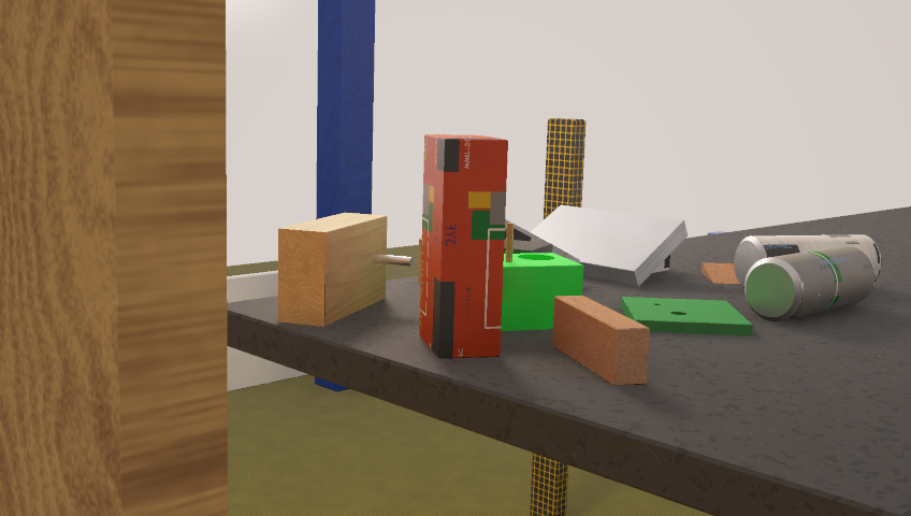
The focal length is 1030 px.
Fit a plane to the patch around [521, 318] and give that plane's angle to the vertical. 0 deg
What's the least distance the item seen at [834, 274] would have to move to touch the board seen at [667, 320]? 1.3 centimeters
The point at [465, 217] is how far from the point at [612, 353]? 13.3 centimeters
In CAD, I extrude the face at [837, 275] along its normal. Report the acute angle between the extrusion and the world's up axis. 69 deg
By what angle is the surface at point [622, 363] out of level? 90 deg
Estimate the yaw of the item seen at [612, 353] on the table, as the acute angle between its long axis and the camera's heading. 17 deg
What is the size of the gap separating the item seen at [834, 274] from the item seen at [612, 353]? 19.0 centimeters
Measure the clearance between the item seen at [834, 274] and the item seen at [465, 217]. 24.6 centimeters
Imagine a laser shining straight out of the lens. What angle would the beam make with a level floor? 9 deg
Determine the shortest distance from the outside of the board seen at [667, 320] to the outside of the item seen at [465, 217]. 12.7 centimeters
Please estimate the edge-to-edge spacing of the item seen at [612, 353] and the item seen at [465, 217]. 4.7 centimeters
